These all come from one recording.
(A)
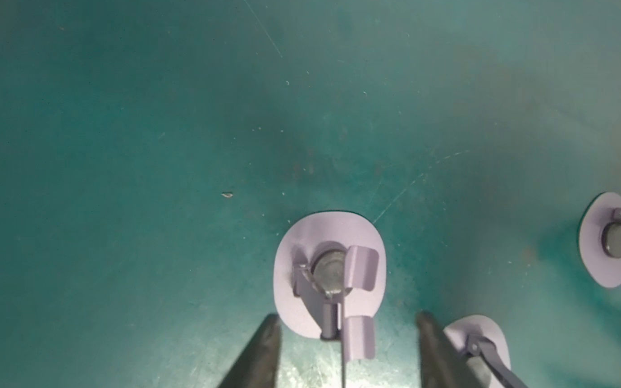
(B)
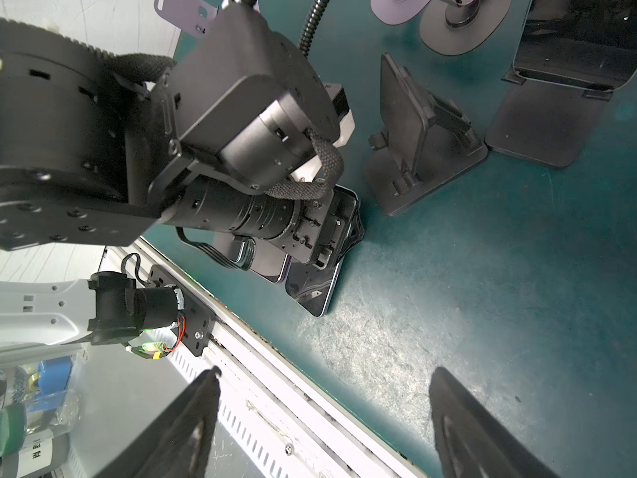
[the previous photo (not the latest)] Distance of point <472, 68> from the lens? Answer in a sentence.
The distance between the lens and point <472, 68> is 24.1 centimetres.

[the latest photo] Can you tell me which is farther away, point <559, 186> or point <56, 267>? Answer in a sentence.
Checking point <559, 186> against point <56, 267>, the farther from the camera turns out to be point <56, 267>.

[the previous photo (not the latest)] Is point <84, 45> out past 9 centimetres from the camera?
yes

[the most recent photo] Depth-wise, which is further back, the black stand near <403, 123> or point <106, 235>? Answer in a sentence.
From the camera's viewpoint, the farther of the black stand near <403, 123> and point <106, 235> is the black stand near <403, 123>.

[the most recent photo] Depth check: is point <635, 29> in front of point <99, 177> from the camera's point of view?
no

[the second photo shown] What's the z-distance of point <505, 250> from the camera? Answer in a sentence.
Point <505, 250> appears at a camera distance of 23.9 centimetres.

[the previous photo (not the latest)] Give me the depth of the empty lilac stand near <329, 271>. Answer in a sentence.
The camera's distance to the empty lilac stand near <329, 271> comes out to 21.7 centimetres.

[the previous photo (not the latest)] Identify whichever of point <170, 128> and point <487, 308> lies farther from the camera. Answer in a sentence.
Between point <170, 128> and point <487, 308>, the greater distance from the camera belongs to point <487, 308>.

